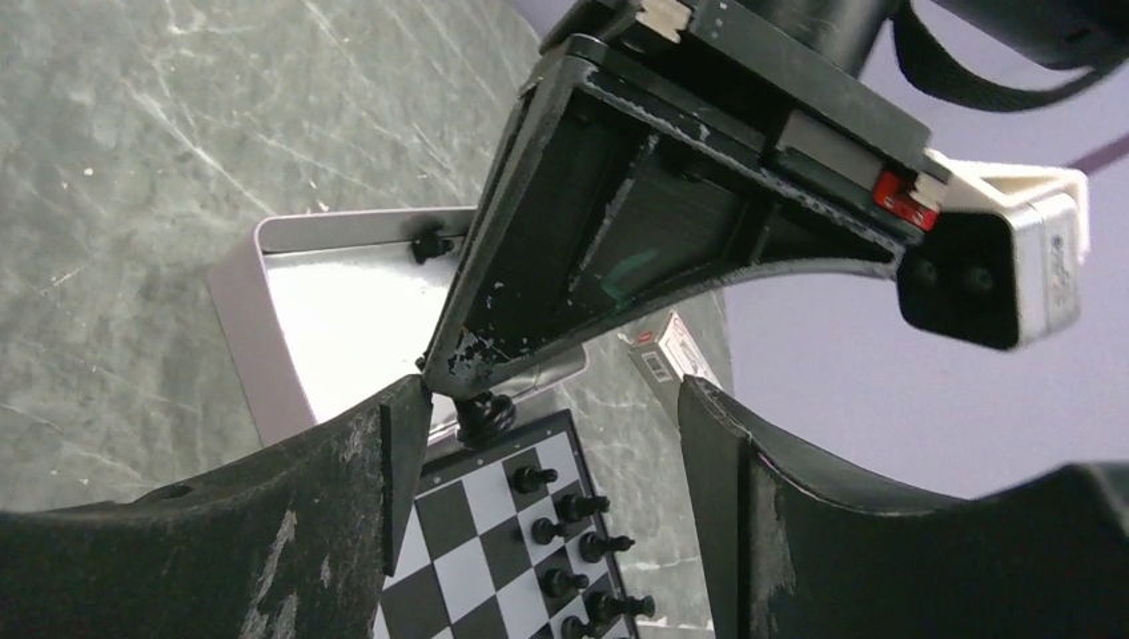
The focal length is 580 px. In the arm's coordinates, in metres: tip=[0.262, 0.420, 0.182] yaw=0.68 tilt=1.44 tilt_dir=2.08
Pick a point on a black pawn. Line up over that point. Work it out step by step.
Black pawn: pixel (598, 546)
Where the gripper would land: (248, 479)
Error right in the image ≈ 0.208 m
Error up in the image ≈ -0.011 m
Image right, in the arm's axes = (cos(yaw), sin(yaw)) = (cos(0.68), sin(0.68)) = (0.778, 0.629)
Image up, in the arm's axes = (-sin(yaw), cos(yaw)) = (-0.629, 0.778)
Move = error right · image right + error up · image up = 0.208 · (0.778, 0.629) + (-0.011) · (-0.629, 0.778) = (0.169, 0.122) m
New position = tip + move = (0.262, 0.420) + (0.169, 0.122) = (0.431, 0.542) m
Length of the move = √(0.169² + 0.122²) = 0.208 m
Lined up before the move (within 0.02 m)? 0.208 ≥ 0.02, so no
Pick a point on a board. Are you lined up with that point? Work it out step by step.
Board: pixel (463, 593)
Where the gripper would land: (248, 479)
Error right in the image ≈ 0.111 m
Error up in the image ≈ -0.041 m
Image right, in the arm's axes = (cos(yaw), sin(yaw)) = (cos(0.68), sin(0.68)) = (0.778, 0.629)
Image up, in the arm's axes = (-sin(yaw), cos(yaw)) = (-0.629, 0.778)
Move = error right · image right + error up · image up = 0.111 · (0.778, 0.629) + (-0.041) · (-0.629, 0.778) = (0.112, 0.038) m
New position = tip + move = (0.262, 0.420) + (0.112, 0.038) = (0.374, 0.458) m
Length of the move = √(0.112² + 0.038²) = 0.118 m
Lined up (within 0.02 m)? 0.118 ≥ 0.02, so no
